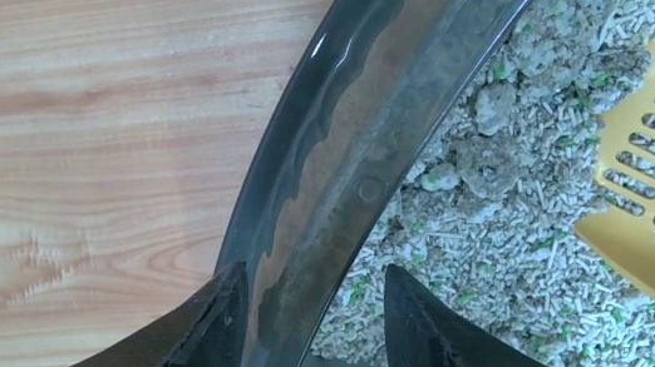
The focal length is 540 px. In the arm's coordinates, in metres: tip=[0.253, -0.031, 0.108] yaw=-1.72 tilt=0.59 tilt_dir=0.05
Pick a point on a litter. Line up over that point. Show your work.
Litter: pixel (481, 267)
Going straight down, the gripper lands at: (314, 272)
Offset right in the image ~ 0.061 m
Offset up in the image ~ -0.032 m
Image right, in the arm's axes = (cos(yaw), sin(yaw)) = (cos(-1.72), sin(-1.72)) = (-0.149, -0.989)
Image up, in the arm's axes = (-sin(yaw), cos(yaw)) = (0.989, -0.149)
Move = offset right * image right + offset up * image up = 0.061 * (-0.149, -0.989) + (-0.032) * (0.989, -0.149) = (-0.041, -0.056) m
New position = tip + move = (0.253, -0.031) + (-0.041, -0.056) = (0.212, -0.087) m
Length of the move = sqrt((-0.041)**2 + (-0.056)**2) = 0.069 m
Lined up to begin with (within 0.02 m)? 0.069 >= 0.02, so no
